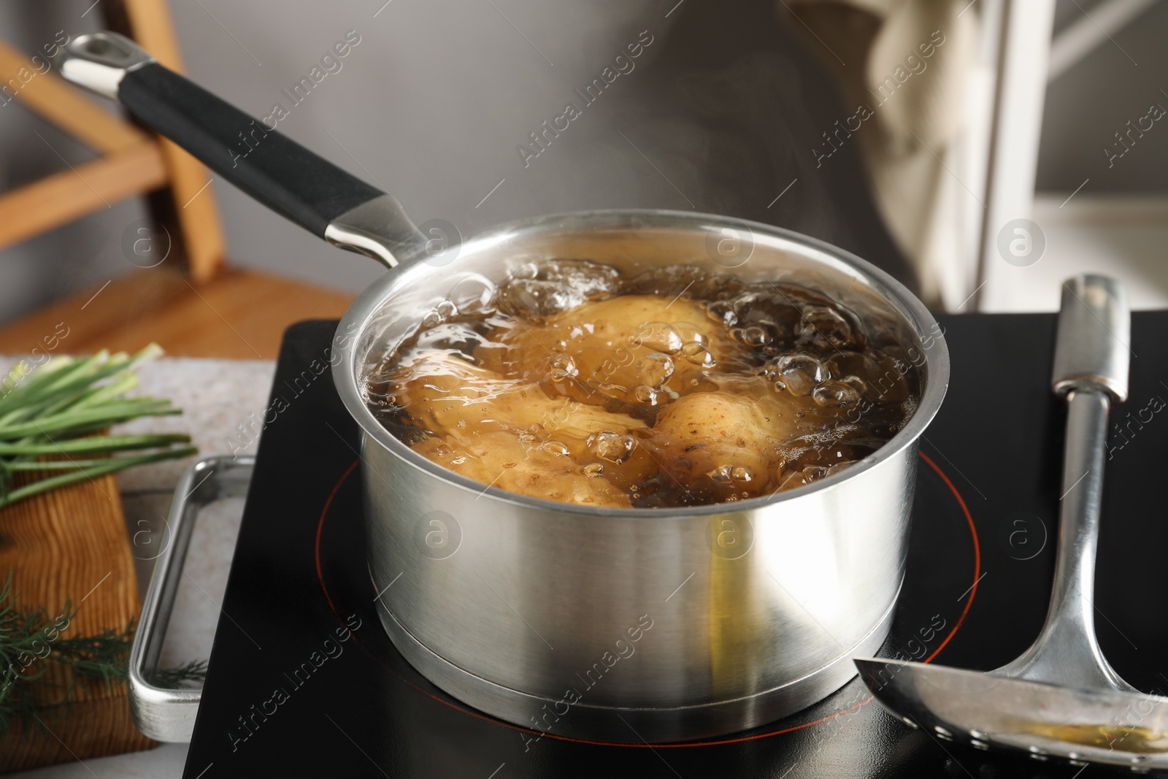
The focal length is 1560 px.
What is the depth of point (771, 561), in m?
0.40
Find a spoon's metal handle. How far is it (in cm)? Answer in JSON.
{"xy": [1080, 479], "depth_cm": 48.1}
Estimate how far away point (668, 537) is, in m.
0.39
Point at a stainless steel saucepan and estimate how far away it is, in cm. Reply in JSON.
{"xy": [546, 558], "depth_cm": 39.6}
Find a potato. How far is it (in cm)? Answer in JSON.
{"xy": [620, 350], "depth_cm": 48.2}
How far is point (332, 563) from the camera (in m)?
0.49
